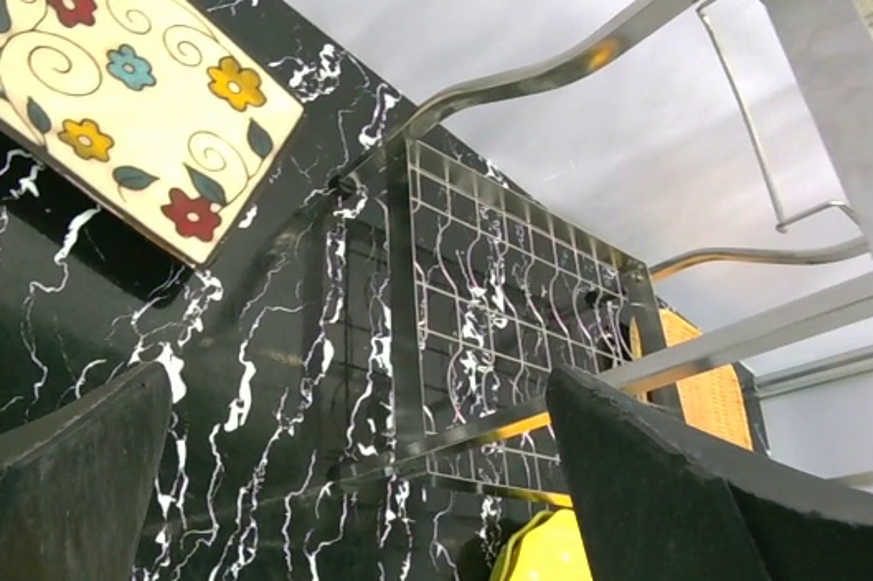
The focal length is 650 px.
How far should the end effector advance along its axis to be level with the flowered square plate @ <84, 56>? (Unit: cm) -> Something like 32.2 centimetres.
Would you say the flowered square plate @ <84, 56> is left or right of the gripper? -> Confirmed: left.
